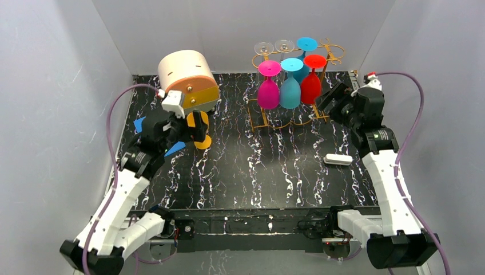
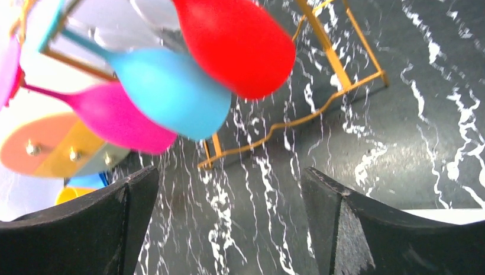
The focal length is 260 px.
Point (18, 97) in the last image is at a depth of 45.7 centimeters.
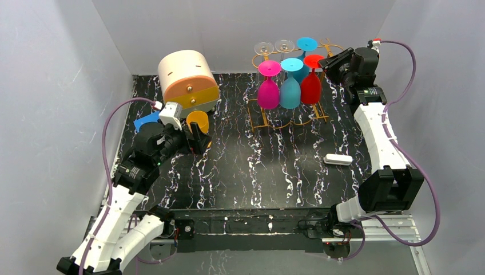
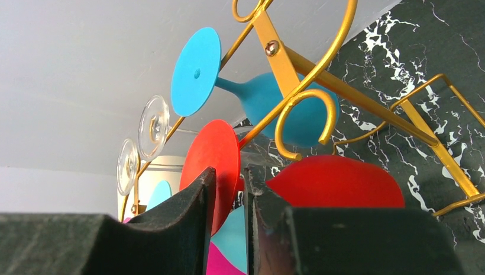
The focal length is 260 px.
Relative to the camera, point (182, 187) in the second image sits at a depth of 54.4 centimeters.
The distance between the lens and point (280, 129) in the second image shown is 45.0 centimeters.
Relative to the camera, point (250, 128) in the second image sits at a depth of 48.2 centimeters.
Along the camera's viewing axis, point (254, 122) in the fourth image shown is 25.8 centimeters out.
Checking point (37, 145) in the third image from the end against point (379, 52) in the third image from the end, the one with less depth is point (379, 52) in the third image from the end.
